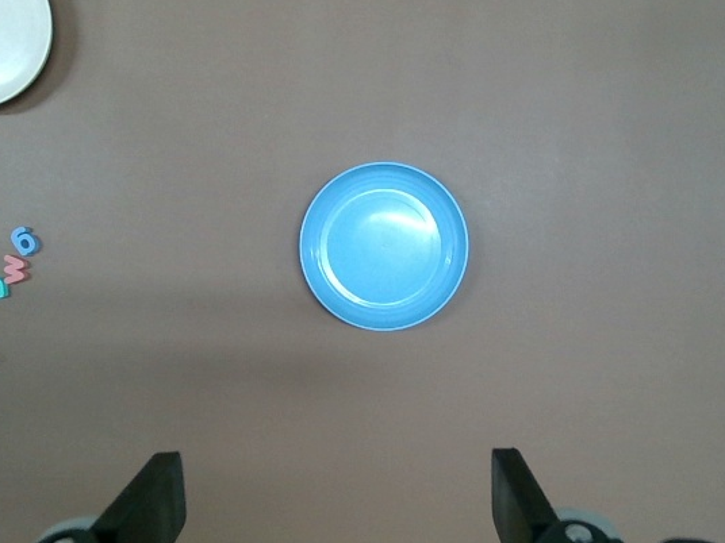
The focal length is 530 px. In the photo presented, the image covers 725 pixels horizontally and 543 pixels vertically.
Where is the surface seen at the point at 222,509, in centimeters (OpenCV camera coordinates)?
(-17.7, 30.2, 66.4)

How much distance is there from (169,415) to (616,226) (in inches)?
23.41

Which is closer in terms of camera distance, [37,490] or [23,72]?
[23,72]

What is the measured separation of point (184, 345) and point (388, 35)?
0.448m

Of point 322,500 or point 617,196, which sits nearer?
point 617,196

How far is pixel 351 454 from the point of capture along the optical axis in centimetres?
65.3

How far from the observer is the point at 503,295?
0.631 m

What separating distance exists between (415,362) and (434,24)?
15.92 inches

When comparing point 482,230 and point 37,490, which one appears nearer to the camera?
point 482,230

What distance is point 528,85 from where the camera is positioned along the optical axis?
0.612 m

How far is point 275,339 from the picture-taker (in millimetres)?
645

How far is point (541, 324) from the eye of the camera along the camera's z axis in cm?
63.2

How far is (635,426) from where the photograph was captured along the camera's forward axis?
2.094 feet

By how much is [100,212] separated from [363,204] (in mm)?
319

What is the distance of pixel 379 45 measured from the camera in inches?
24.17

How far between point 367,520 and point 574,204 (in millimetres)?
468

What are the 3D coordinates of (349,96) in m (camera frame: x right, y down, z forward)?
(-0.015, -0.208, 0.620)

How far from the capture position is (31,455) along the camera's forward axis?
0.666 metres

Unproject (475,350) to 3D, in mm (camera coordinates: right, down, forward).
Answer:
(138, 97, 637)

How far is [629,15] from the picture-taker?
1.970 ft

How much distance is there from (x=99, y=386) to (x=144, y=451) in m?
0.099
